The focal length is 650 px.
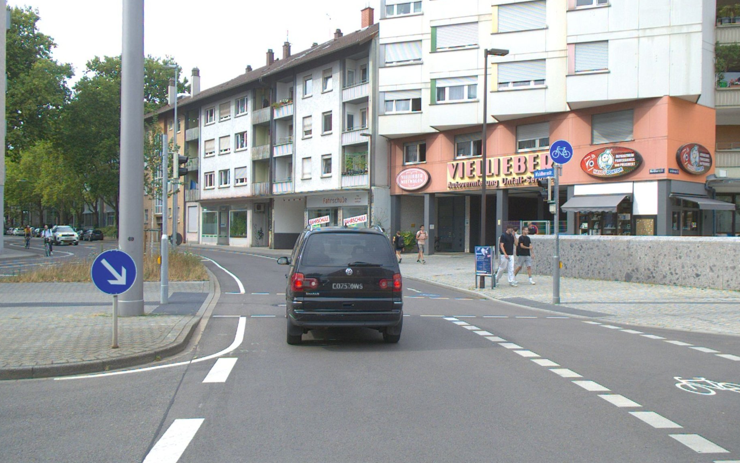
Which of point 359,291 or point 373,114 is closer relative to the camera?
point 359,291

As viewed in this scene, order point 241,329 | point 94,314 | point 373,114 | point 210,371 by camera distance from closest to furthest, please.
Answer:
1. point 210,371
2. point 241,329
3. point 94,314
4. point 373,114

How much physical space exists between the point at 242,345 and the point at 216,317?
3.23 meters

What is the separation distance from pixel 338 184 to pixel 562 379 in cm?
3675

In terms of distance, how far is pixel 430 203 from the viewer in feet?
127

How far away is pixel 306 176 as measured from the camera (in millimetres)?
46905

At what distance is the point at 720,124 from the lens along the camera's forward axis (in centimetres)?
3214

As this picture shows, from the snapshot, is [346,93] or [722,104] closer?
[722,104]

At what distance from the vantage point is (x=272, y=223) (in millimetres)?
50357

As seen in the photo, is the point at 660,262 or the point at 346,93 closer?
the point at 660,262

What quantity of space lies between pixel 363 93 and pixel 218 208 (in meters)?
22.0

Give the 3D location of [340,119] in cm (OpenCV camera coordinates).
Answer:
(-196, -713, 4345)

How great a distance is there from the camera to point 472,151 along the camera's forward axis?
3615cm

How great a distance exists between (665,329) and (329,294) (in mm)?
6885

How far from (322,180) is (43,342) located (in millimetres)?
35829

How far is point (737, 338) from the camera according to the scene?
433 inches

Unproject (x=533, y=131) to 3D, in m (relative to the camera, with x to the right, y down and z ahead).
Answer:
(8.30, -4.81, 32.82)

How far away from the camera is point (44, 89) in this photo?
72737 millimetres

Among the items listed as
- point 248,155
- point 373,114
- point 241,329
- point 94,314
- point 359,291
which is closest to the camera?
point 359,291

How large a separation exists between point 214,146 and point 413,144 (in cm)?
2554

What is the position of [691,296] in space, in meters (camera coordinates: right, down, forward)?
(8.57, 1.65, 17.19)

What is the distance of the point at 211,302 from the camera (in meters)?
15.8

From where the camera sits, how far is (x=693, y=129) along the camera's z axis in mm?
28630
